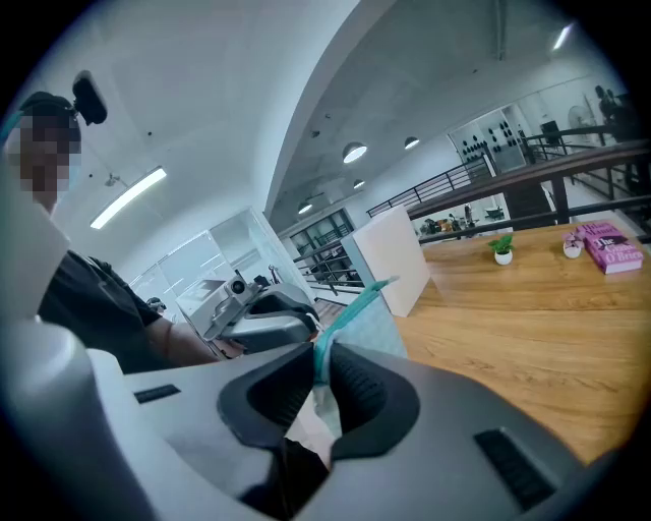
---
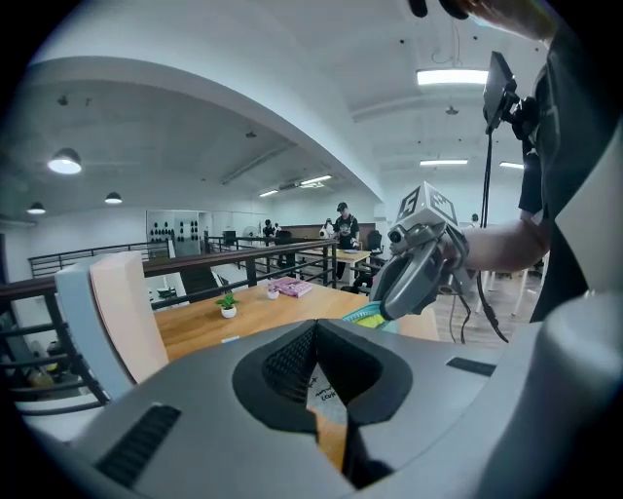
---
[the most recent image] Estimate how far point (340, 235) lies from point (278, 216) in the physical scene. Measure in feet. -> 13.4
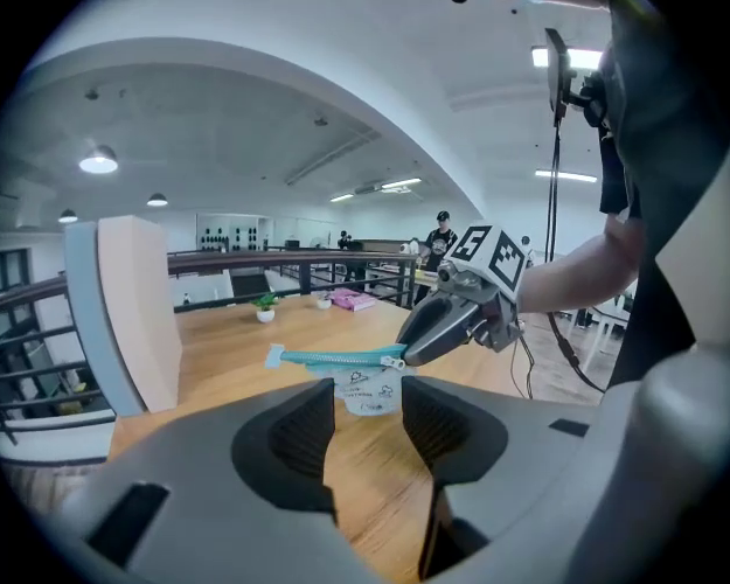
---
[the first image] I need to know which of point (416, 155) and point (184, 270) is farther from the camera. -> point (416, 155)
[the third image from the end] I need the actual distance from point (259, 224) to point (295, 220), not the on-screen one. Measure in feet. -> 7.8
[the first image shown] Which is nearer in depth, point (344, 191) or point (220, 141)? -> point (220, 141)
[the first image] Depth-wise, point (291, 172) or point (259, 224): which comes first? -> point (259, 224)
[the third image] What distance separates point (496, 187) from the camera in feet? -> 11.0
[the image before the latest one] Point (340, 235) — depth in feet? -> 8.7
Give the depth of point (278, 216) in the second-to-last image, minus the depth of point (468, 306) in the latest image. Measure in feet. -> 19.3
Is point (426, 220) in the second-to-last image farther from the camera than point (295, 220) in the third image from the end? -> No
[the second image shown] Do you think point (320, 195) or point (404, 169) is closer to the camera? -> point (404, 169)
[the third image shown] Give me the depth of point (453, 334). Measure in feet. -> 0.6
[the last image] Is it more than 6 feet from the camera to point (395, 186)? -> Yes
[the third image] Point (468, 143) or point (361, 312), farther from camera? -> point (468, 143)
